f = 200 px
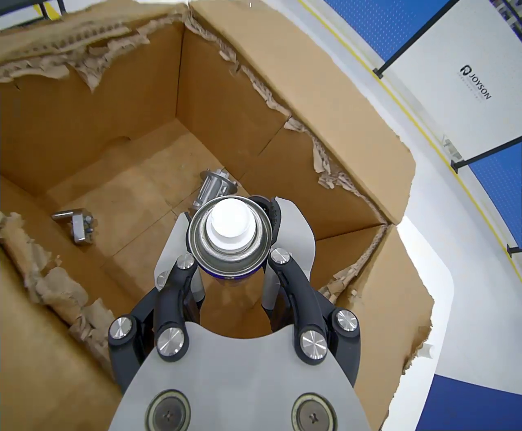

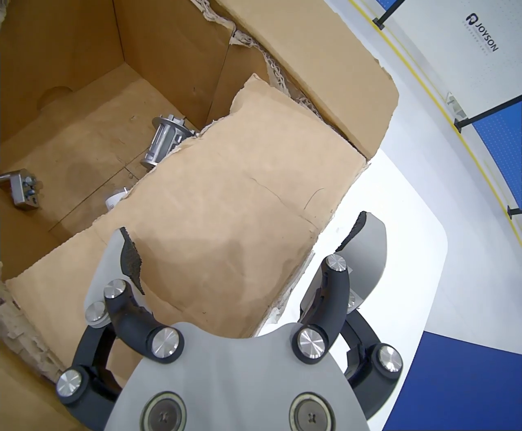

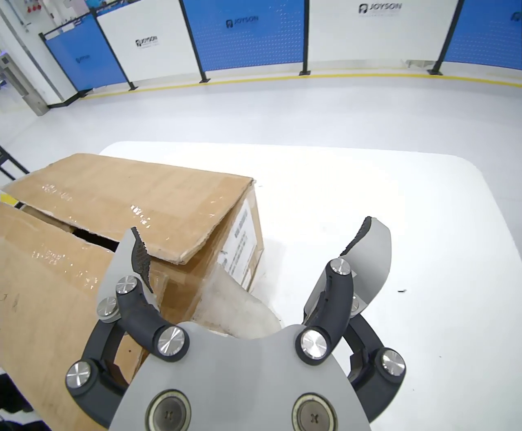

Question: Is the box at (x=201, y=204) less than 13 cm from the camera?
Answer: No

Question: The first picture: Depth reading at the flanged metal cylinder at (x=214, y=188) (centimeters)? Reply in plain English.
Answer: Roughly 25.8 cm.

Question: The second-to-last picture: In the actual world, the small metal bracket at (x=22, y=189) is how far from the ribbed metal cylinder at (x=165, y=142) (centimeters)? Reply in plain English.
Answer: Looks like 14.6 cm.

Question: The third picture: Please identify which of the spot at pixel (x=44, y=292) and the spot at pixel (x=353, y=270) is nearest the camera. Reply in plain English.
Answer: Closer: the spot at pixel (x=353, y=270)

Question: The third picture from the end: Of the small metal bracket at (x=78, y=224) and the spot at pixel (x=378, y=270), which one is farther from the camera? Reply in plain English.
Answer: The small metal bracket at (x=78, y=224) is the more distant one.

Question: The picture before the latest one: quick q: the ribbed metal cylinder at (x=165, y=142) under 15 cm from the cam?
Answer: No

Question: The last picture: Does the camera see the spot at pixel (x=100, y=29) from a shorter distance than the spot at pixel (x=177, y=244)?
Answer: No

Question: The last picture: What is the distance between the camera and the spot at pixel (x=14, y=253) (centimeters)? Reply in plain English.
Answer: Close to 21.0 cm.

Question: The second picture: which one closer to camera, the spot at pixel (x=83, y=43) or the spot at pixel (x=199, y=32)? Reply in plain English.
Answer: The spot at pixel (x=199, y=32) is closer.

